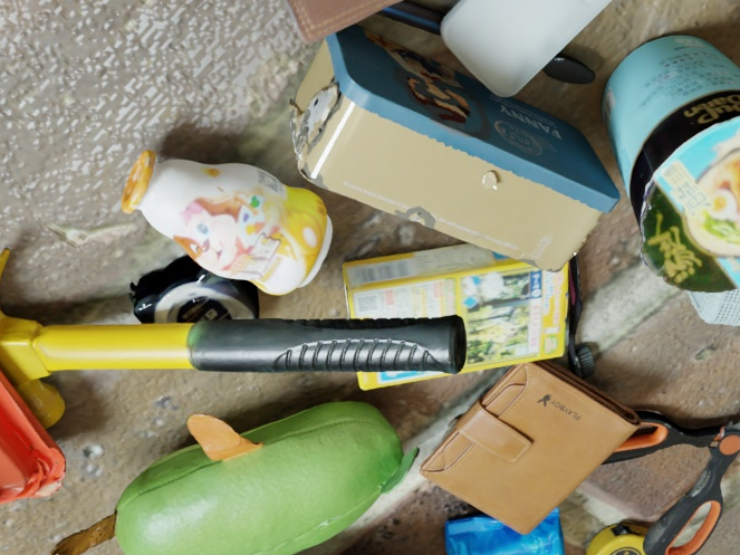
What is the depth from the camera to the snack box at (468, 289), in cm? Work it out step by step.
Edges: (348, 316), (569, 282)
True size parallel to the image plane ≈ 14.4 cm
Apparent size = √((569 − 348)² + (316 − 282)²) = 224 px
Focal length ≈ 1020 px
Distance = focal length × true size ÷ apparent size = 1020 × 14.4 ÷ 224 = 65.6 cm
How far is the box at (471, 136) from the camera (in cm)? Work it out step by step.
Edges: (298, 88), (597, 224)
True size parallel to the image plane ≈ 17.7 cm
Apparent size = √((597 − 298)² + (224 − 88)²) = 328 px
Distance = focal length × true size ÷ apparent size = 1020 × 17.7 ÷ 328 = 55.0 cm
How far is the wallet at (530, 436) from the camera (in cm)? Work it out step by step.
Edges: (465, 502), (590, 385)
True size parallel to the image plane ≈ 12.4 cm
Apparent size = √((590 − 465)² + (502 − 385)²) = 171 px
Distance = focal length × true size ÷ apparent size = 1020 × 12.4 ÷ 171 = 74.0 cm
